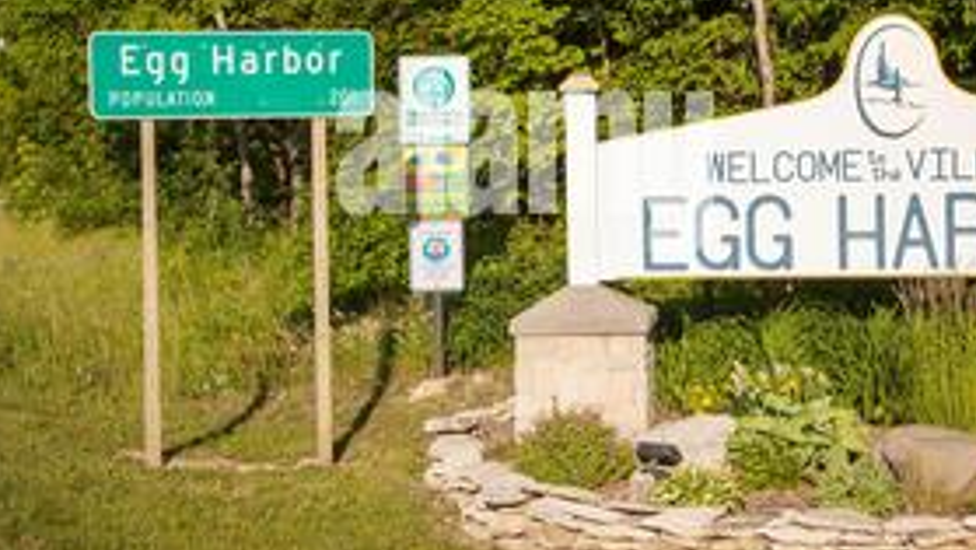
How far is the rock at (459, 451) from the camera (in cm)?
801.6
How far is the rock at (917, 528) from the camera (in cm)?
602.3
